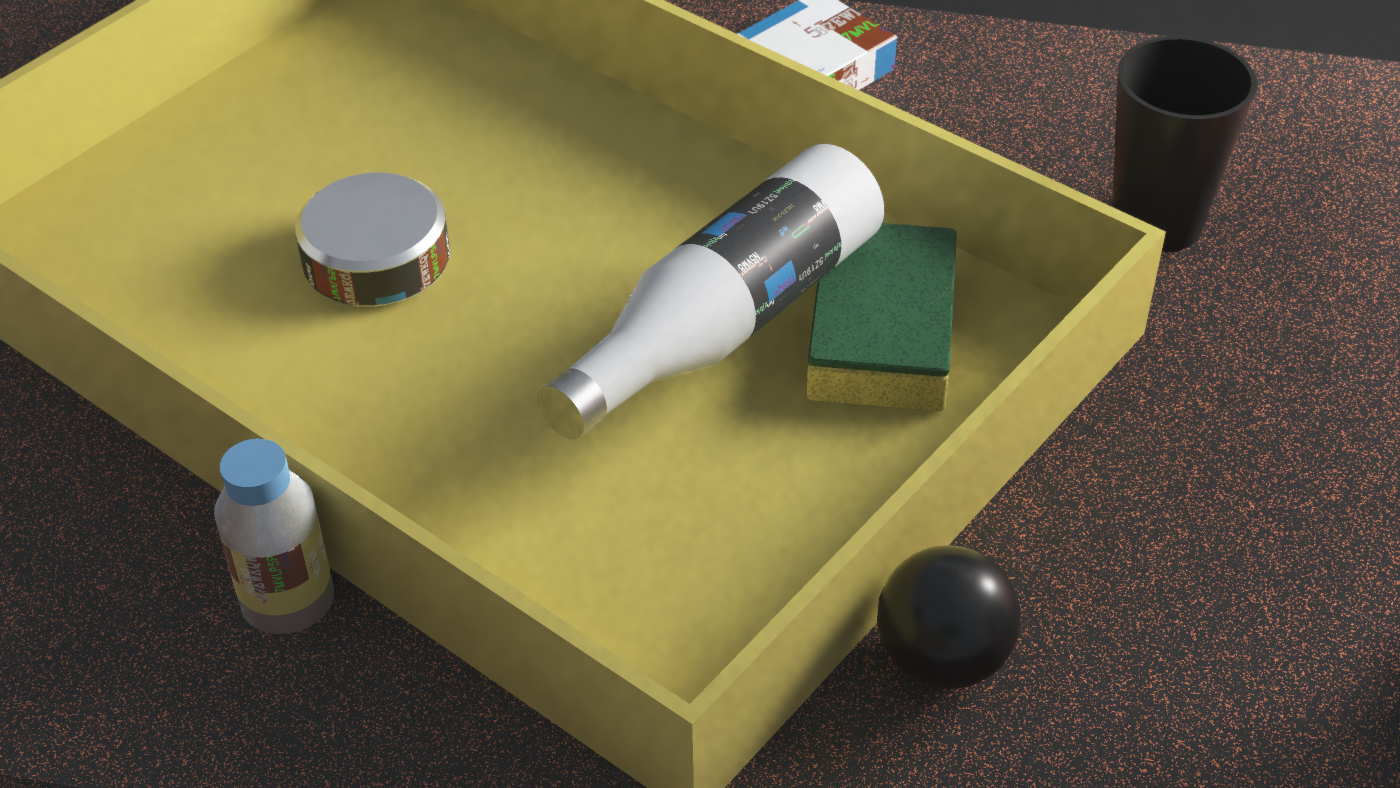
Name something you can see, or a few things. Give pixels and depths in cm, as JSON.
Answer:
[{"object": "ball", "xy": [948, 616], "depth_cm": 88.7}, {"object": "bottle", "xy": [272, 539], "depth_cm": 90.9}]

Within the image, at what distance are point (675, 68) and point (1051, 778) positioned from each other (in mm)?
524

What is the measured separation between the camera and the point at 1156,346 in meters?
1.091

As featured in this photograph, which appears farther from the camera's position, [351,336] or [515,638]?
[351,336]

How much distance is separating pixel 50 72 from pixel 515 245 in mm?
296

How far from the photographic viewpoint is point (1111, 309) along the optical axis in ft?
3.382

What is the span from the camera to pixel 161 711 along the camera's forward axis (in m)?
0.927

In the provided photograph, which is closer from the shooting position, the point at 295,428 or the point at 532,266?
the point at 295,428

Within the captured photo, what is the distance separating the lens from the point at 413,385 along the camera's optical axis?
107.1cm

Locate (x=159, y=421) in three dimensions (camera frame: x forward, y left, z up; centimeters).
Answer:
(102.1, 28.0, -1.4)

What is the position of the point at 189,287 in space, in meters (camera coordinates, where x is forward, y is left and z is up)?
(1.128, 0.293, 0.061)

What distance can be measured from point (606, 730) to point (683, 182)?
0.412 m

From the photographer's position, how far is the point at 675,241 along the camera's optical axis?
3.779 feet

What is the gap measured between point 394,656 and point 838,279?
321mm

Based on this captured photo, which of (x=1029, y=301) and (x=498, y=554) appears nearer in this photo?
(x=498, y=554)

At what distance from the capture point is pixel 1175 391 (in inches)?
42.00

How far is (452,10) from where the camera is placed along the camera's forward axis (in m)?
1.316

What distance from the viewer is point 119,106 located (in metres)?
1.221
